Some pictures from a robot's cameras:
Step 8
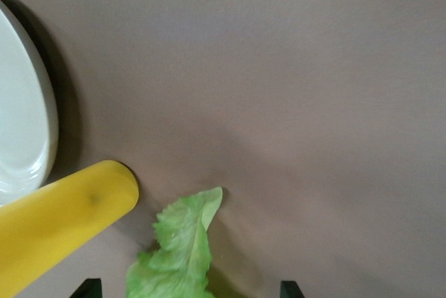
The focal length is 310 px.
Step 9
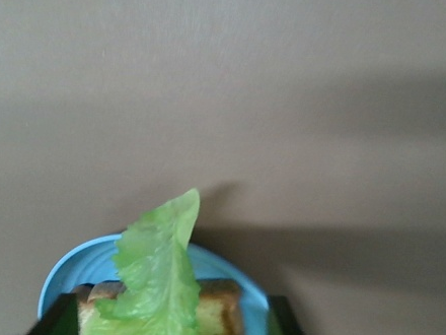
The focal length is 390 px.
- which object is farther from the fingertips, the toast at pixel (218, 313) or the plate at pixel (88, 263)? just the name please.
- the plate
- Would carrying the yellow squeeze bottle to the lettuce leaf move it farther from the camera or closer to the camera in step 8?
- farther
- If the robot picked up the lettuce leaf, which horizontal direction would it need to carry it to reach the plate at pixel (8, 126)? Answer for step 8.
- left
